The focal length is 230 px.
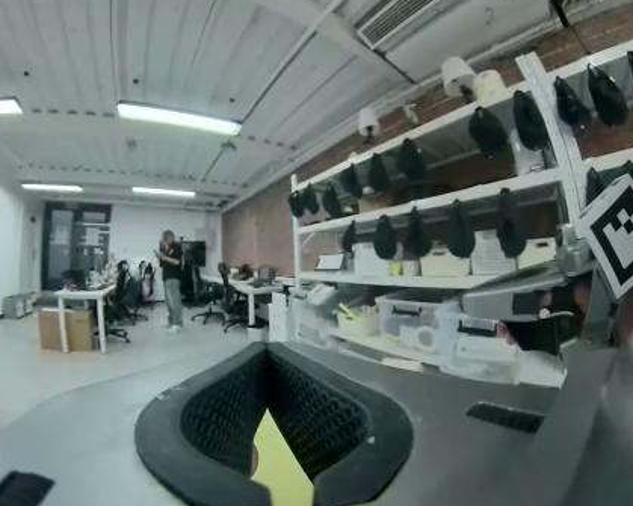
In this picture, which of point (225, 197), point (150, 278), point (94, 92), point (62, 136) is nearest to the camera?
point (94, 92)

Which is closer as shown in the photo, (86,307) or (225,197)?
(86,307)

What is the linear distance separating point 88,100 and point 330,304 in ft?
10.33

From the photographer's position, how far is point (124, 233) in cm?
386.2

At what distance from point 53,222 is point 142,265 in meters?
2.81

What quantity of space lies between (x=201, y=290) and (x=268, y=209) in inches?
74.10

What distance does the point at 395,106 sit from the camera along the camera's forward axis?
6.306 feet

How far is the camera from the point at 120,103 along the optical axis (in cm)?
120.7

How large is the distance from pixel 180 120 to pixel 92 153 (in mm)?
2248

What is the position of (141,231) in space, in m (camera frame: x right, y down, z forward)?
(-3.851, -0.419, 4.094)

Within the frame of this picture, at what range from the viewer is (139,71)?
1.26 metres

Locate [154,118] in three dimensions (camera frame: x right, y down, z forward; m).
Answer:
(-1.413, -1.230, 1.513)

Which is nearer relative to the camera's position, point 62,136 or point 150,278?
point 62,136

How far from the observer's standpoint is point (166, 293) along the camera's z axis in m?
2.98

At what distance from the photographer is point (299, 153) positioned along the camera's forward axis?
3025 mm

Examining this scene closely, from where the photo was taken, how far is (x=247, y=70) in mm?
1623

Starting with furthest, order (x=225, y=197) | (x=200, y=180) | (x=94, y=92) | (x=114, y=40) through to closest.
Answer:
(x=225, y=197)
(x=200, y=180)
(x=94, y=92)
(x=114, y=40)

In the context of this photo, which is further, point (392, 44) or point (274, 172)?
point (274, 172)

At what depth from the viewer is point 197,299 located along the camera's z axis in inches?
143.57

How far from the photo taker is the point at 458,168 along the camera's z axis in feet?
5.28

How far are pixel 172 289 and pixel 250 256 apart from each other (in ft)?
5.60

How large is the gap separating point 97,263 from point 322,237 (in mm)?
3847

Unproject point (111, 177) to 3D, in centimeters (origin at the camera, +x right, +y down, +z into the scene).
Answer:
(-374.9, -138.2, 299.6)
